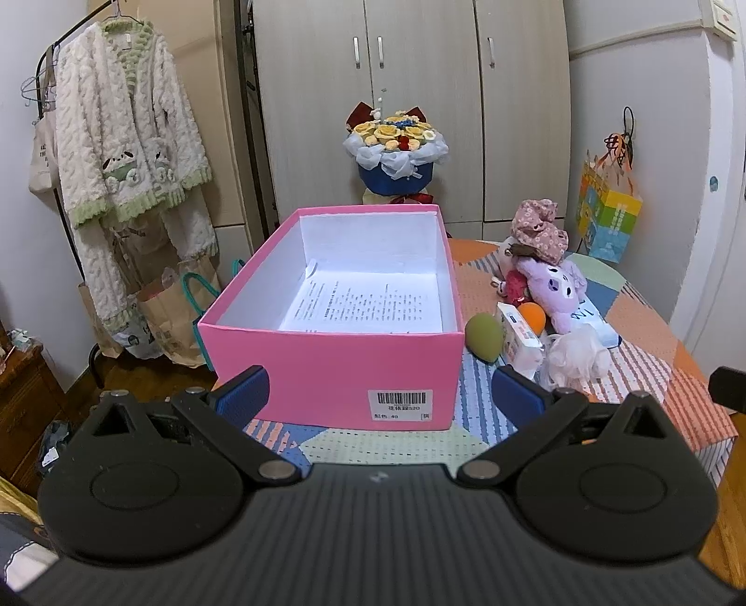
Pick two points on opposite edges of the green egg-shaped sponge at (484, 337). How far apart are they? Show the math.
Actual size ≈ 5.3 cm
Opposite edges: (484, 312), (484, 362)
Size in the image = 362 − 312 = 50 px
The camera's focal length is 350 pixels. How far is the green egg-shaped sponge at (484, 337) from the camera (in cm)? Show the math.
Depth = focal length × actual size / size in the image = 350 × 5.3 / 50 = 37.1 cm
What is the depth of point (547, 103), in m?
0.958
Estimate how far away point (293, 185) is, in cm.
108.0
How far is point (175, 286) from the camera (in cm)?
101.3
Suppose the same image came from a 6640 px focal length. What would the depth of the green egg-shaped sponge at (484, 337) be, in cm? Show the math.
Depth = focal length × actual size / size in the image = 6640 × 5.3 / 50 = 703.8 cm
